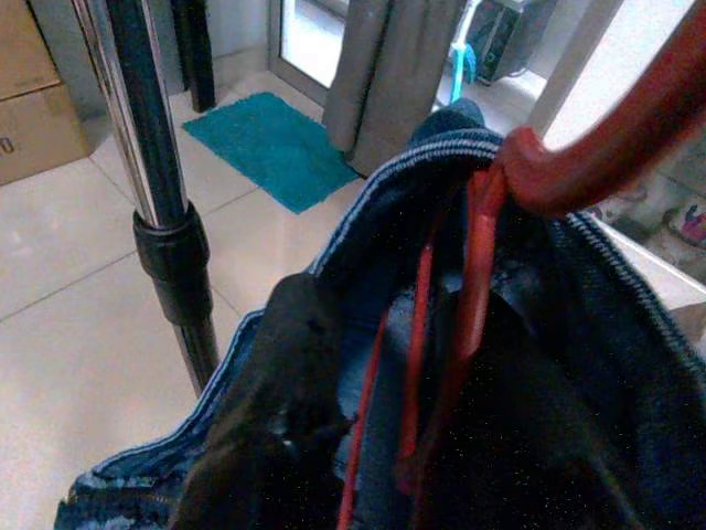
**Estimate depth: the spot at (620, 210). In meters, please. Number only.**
0.734

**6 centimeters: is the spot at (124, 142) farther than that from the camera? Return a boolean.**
true

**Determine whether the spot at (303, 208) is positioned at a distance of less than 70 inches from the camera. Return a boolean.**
true

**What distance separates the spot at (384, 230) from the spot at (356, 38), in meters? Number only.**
0.967

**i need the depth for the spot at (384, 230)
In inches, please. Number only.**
4.1

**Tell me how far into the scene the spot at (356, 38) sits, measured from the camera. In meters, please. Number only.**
0.953

